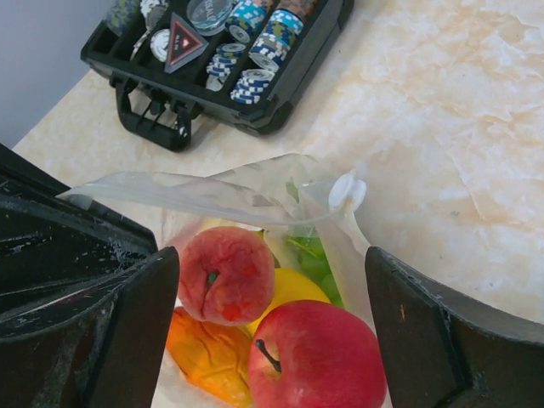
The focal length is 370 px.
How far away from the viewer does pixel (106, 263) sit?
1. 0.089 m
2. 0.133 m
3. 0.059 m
2.
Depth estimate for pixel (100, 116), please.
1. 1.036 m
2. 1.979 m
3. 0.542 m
3.
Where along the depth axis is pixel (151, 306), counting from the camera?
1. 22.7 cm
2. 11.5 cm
2.
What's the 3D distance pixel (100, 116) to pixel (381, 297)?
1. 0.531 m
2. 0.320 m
1.
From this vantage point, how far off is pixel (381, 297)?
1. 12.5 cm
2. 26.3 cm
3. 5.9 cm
1.
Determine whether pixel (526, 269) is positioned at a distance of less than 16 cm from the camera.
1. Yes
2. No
2.
